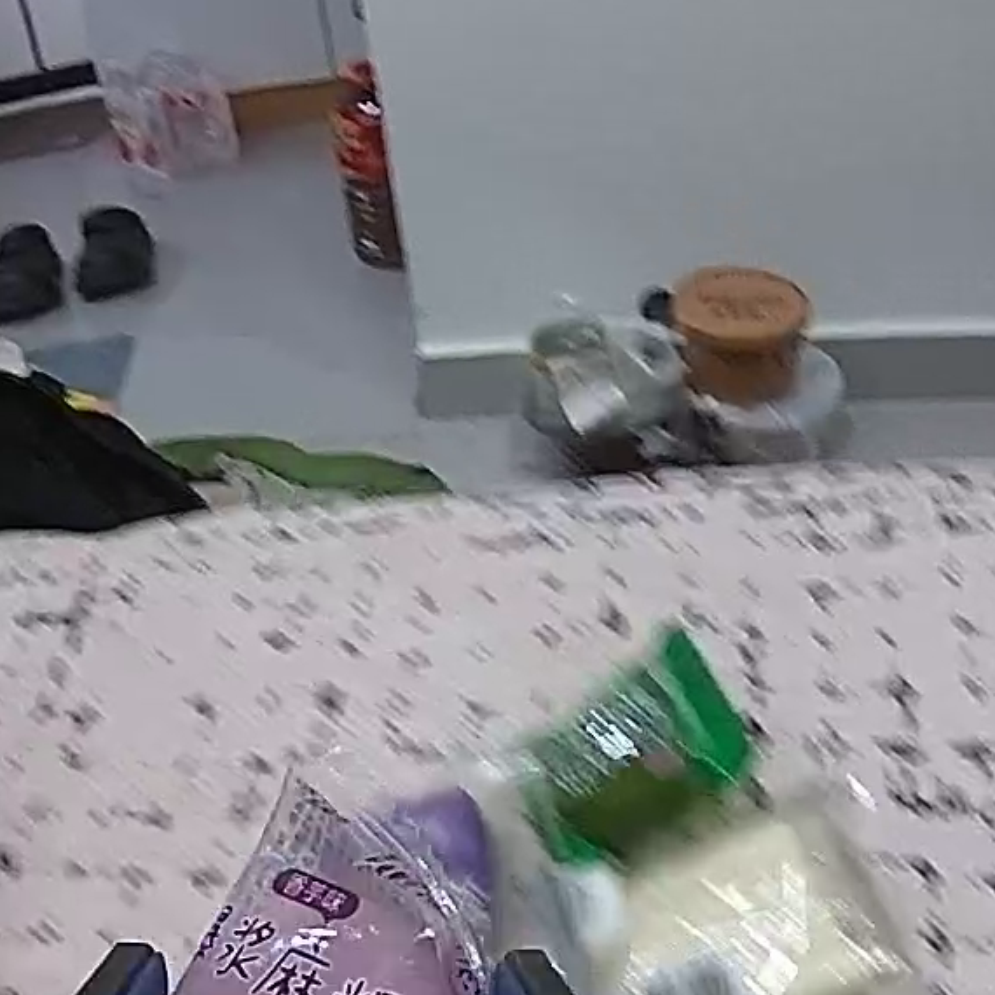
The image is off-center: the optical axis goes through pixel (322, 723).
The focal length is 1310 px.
<question>Express the location of the green packet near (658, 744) relative to the camera as a 3D vector in millimetres, with the axes being x right, y down, z forward.</question>
<answer>73, 18, 286</answer>
